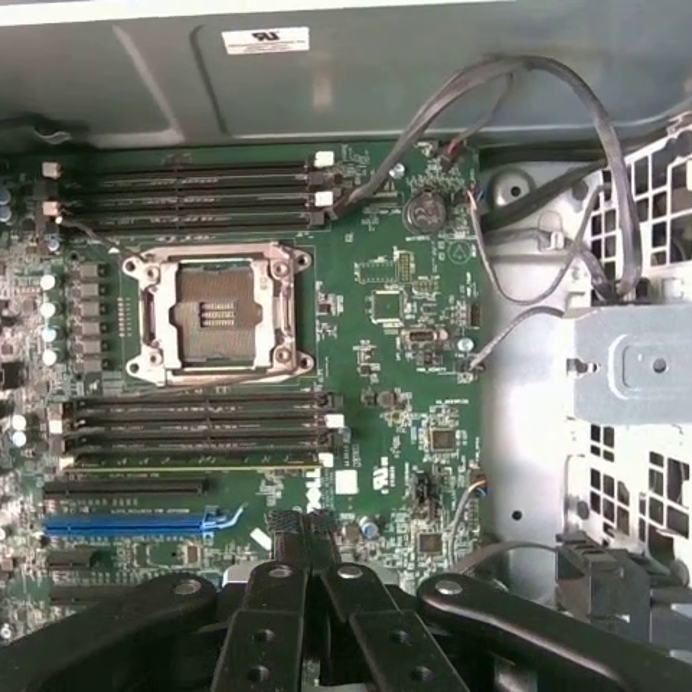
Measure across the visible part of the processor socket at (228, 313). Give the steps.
Physical span ~ 8.4 cm
Endpoints: (140, 316), (294, 311)
Span in the image = sqrt((294 - 140)**2 + (316 - 311)**2) = 154 px
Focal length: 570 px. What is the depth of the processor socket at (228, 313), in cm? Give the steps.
Distance = focal length * physical span / span in the image = 570 * 8.4 / 154 = 31.1 cm
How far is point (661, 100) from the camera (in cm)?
26.3
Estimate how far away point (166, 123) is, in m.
0.284
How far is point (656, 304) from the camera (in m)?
0.250
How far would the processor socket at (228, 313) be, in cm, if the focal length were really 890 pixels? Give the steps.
Distance = focal length * physical span / span in the image = 890 * 8.4 / 154 = 48.5 cm
